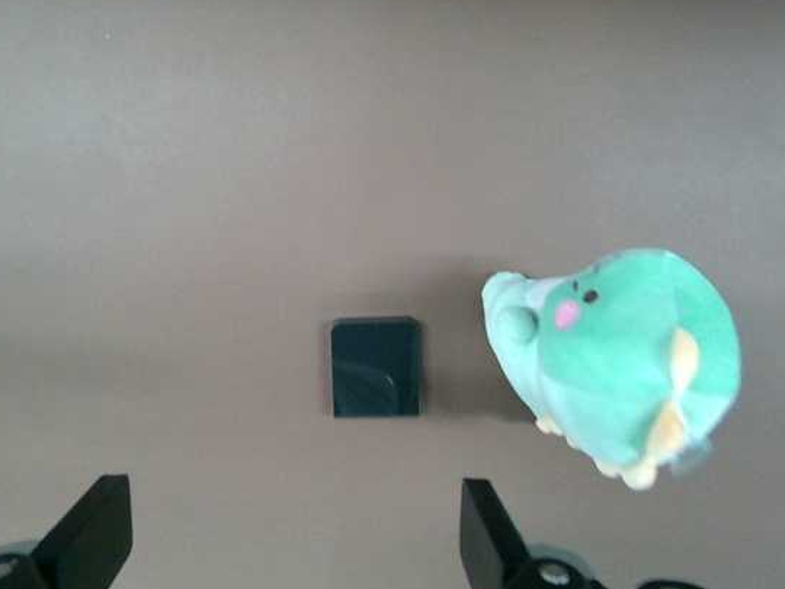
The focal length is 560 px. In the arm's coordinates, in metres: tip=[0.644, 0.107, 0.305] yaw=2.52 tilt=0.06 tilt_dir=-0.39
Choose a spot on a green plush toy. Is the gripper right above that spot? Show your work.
Green plush toy: pixel (620, 351)
Where the gripper would land: (341, 310)
Offset right in the image ≈ 0.152 m
Offset up in the image ≈ 0.008 m, after correcting for the viewing angle (in raw pixels, the point is below the landing spot)
Image right, in the arm's axes = (cos(yaw), sin(yaw)) = (cos(2.52), sin(2.52)) = (-0.813, 0.582)
Image up, in the arm's axes = (-sin(yaw), cos(yaw)) = (-0.582, -0.813)
Move = offset right · image right + offset up · image up = 0.152 · (-0.813, 0.582) + 0.008 · (-0.582, -0.813) = (-0.128, 0.082) m
Target = tip + move = (0.644, 0.107) + (-0.128, 0.082) = (0.516, 0.189) m
Distance to move = √((-0.128)² + 0.082²) = 0.152 m
Lined up (within 0.02 m)? 0.152 ≥ 0.02, so no
